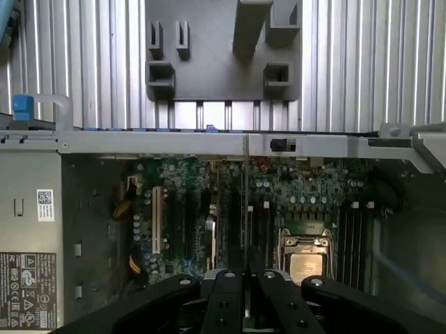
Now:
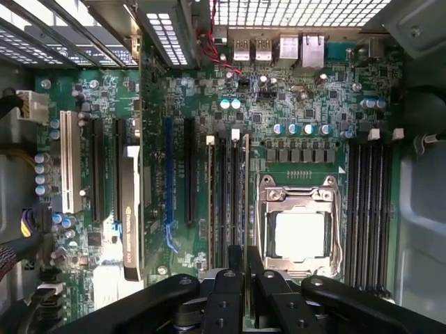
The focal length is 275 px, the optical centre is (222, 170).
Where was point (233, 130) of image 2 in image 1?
[265, 202]
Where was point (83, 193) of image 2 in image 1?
[166, 240]
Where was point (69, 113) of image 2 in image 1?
[158, 188]
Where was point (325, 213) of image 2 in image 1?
[323, 254]
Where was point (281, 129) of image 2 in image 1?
[295, 199]
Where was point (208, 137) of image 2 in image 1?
[249, 206]
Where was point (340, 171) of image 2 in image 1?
[333, 226]
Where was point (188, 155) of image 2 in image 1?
[233, 215]
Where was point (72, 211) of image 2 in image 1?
[158, 252]
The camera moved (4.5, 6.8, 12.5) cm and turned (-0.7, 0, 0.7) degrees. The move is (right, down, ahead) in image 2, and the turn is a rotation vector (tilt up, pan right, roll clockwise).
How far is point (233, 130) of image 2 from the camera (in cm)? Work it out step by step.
Match in image 1: (265, 202)
Lens distortion: small
Without the rotation = (265, 202) rotated by (0.7, 0, -0.7) degrees = (265, 198)
Parallax in y = 198 − 130 = 68 px
Pixels from centre = 198 − 170 = 28 px
Depth = (focal length × move down − pixels from centre × move ahead) / parallax = (275 × 6.8 − 28 × 12.5) / 68 = (1870 − 350) / 68 = 1520 / 68 = 22.4 cm
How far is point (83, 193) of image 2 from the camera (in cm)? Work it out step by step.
Match in image 1: (166, 240)
Lens distortion: small
Without the rotation = (166, 240) rotated by (0.7, 0, -0.7) degrees = (167, 237)
Parallax in x = 167 − 83 = 84 px
Pixels from centre = 167 − 222 = -55 px
Depth = (focal length × move right − pixels from centre × move ahead) / parallax = (275 × 4.5 − (-55) × 12.5) / 84 = (1237.5 − (-687.5)) / 84 = 1925 / 84 = 22.9 cm
